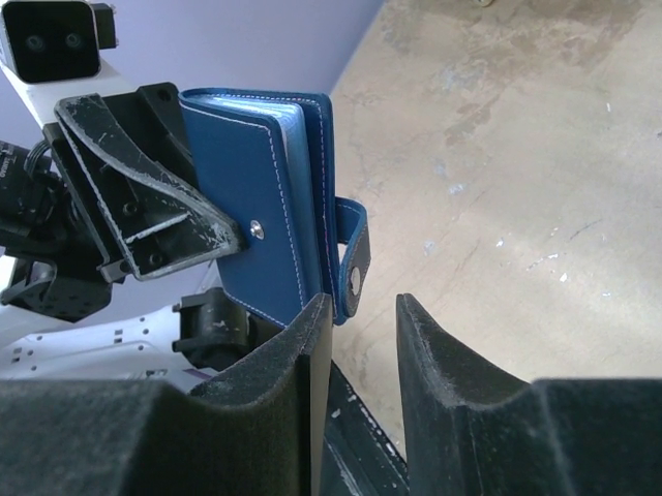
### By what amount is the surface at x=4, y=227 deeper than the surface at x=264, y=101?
Approximately 4.8 inches.

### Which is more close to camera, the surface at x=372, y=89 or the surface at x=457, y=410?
The surface at x=457, y=410.

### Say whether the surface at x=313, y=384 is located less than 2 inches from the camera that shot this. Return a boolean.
False

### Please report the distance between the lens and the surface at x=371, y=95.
Approximately 25.0 inches.

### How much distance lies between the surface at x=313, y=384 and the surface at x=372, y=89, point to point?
Approximately 23.7 inches.

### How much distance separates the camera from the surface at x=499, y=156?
Approximately 17.5 inches.

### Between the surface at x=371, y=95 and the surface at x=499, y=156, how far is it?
Approximately 9.9 inches.

